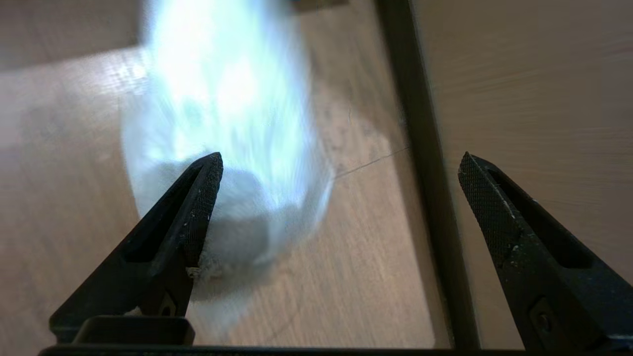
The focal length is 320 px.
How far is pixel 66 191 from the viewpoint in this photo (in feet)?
0.93

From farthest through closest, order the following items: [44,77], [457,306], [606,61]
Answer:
[457,306], [44,77], [606,61]

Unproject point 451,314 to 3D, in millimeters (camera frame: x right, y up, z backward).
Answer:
(203, -209, -467)

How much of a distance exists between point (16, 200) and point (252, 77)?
9.44 inches

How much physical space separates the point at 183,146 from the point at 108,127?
0.219 ft

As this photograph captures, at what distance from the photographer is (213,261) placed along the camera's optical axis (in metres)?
0.34

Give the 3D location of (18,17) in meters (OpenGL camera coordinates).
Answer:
(-0.245, 0.129, -0.264)

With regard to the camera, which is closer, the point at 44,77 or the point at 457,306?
the point at 44,77

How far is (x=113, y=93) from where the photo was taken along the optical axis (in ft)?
0.97

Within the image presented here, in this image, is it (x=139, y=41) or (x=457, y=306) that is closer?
(x=139, y=41)

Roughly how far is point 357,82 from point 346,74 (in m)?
0.02

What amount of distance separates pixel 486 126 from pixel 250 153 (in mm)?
241

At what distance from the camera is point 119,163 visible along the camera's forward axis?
0.983ft

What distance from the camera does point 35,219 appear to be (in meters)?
0.27

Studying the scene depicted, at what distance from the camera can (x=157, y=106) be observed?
31.2 centimetres

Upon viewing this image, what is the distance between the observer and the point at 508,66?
262 millimetres

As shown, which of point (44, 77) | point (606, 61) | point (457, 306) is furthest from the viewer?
point (457, 306)

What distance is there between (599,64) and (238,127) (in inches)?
12.08

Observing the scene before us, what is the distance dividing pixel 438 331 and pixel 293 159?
362mm

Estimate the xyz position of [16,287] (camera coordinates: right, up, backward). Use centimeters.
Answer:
(-25.6, -9.8, -27.1)

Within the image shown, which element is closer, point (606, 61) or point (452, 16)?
point (606, 61)

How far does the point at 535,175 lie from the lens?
27.6 centimetres

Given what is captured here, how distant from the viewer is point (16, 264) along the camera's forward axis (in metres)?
0.27
